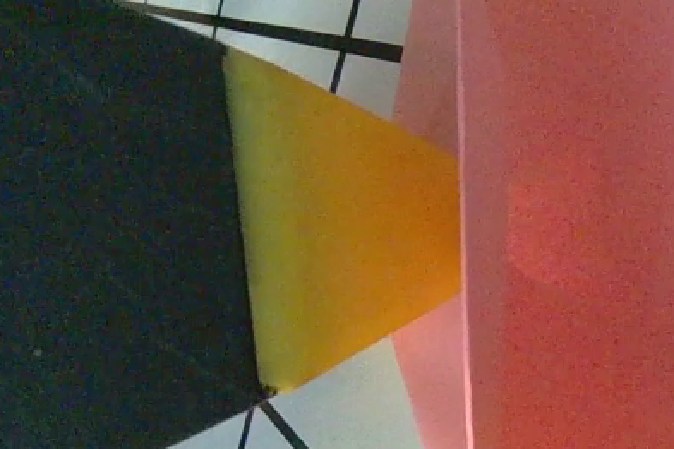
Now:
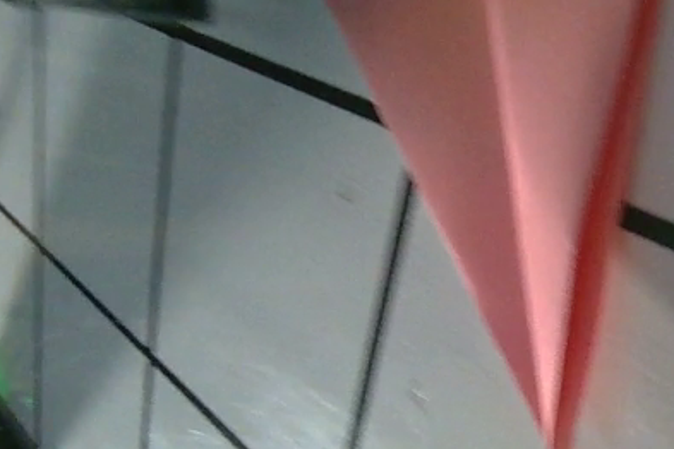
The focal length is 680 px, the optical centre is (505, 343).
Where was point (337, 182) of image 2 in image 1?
out of view
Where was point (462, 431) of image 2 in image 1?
out of view
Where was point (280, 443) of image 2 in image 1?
out of view
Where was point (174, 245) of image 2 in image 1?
out of view
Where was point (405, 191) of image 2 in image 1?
out of view
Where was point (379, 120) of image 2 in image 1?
out of view
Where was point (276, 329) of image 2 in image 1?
out of view
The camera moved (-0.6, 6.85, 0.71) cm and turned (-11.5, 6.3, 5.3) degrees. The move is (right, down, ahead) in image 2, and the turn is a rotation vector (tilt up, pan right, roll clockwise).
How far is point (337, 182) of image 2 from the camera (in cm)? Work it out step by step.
Match in image 1: out of view, so can't triangulate
Estimated depth: about 14.8 cm
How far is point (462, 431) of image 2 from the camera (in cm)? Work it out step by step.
Match in image 1: out of view, so can't triangulate
Estimated depth: about 13.4 cm
